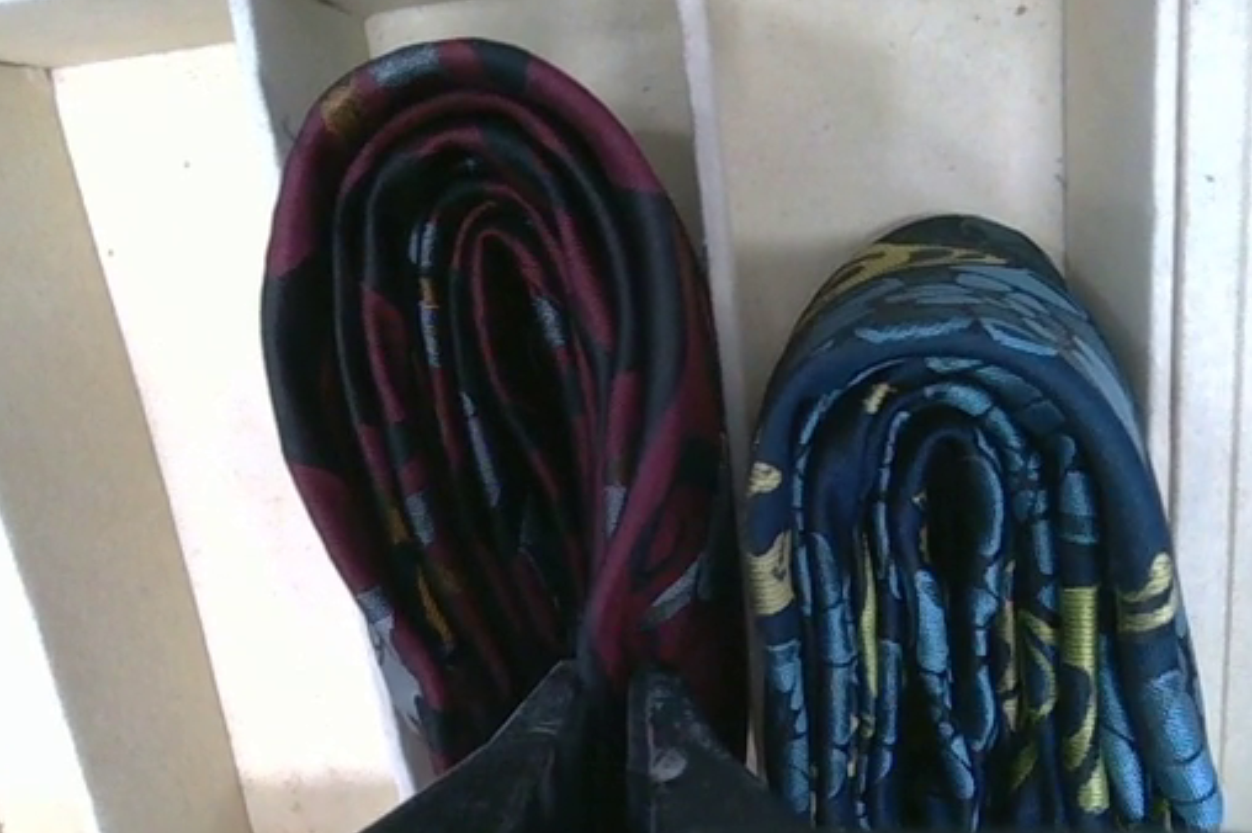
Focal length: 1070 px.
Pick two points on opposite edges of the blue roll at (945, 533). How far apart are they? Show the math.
Physical span: about 4.6 cm
Edge pixels: (745, 548), (1165, 517)
Span in the image = sqrt((1165 - 745)^2 + (548 - 517)^2) = 421 px
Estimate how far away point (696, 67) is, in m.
0.14
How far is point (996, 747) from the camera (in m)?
0.17
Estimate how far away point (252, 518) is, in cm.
20.6
